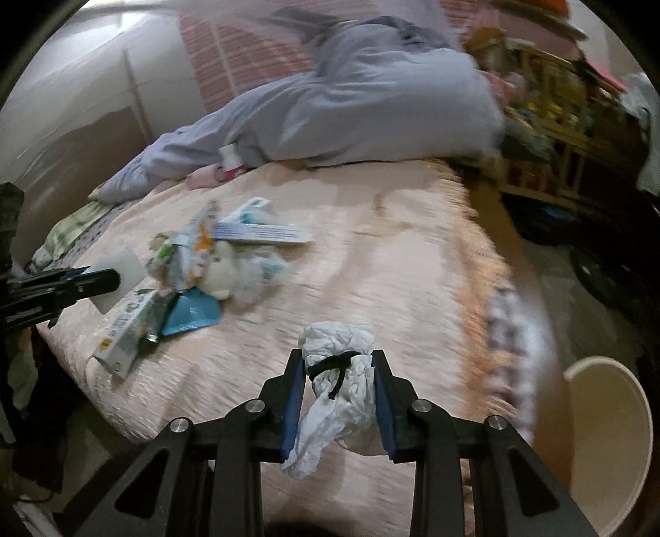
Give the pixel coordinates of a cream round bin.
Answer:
(605,433)

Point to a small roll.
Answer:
[228, 159]

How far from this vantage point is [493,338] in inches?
5.99

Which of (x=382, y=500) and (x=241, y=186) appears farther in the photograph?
(x=241, y=186)

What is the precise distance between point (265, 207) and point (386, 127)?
0.684ft

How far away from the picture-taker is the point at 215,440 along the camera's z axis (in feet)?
0.20

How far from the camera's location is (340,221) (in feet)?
1.06

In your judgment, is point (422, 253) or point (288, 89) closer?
point (422, 253)

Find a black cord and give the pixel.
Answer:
[340,380]

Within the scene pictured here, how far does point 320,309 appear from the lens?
21.6cm

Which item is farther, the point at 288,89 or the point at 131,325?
the point at 288,89

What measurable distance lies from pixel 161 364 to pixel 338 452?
201mm

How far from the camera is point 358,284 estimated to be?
228 mm

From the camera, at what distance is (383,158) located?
1.155 ft

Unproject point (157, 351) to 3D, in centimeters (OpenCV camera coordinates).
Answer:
(-19.4, 6.6, 22.9)

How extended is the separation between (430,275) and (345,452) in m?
0.16

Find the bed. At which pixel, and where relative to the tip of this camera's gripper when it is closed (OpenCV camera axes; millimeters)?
(370, 267), offset (36, -60, 113)

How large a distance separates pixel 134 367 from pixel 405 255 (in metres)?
0.32

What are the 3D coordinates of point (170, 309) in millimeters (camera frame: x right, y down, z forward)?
(-183, 19, 246)

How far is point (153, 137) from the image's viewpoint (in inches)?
57.19

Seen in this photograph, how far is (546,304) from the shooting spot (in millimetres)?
181
